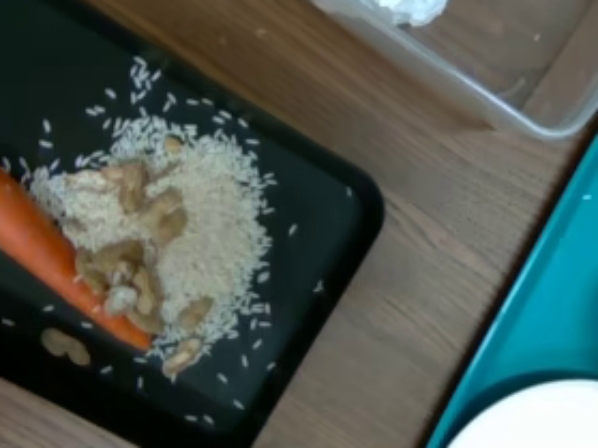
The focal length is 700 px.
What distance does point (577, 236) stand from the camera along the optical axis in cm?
41.0

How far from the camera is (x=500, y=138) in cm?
41.1

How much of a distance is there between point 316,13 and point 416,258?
15.4 cm

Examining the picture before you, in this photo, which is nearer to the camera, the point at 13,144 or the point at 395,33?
the point at 395,33

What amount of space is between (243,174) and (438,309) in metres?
0.140

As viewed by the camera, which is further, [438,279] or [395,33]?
[438,279]

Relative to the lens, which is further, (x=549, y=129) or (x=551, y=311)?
(x=551, y=311)

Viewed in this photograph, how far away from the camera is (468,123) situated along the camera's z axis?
0.412 metres

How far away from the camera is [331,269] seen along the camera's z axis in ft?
1.365

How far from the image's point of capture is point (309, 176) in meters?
0.414

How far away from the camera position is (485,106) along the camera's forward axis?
1.103 ft

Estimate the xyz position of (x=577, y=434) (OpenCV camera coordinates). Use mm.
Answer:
(173, 132, 408)

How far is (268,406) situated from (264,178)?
0.436 ft

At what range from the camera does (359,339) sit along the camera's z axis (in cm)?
42.0

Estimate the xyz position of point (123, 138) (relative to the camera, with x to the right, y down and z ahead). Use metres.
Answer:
(-0.094, -0.047, 0.413)

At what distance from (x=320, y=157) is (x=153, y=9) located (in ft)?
0.403

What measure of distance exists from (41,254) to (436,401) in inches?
9.31

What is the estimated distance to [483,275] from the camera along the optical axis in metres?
0.415

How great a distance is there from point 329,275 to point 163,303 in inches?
3.65

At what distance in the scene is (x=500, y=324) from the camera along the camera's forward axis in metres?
0.405

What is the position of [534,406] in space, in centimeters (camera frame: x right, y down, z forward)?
(14.3, 11.2, 40.4)
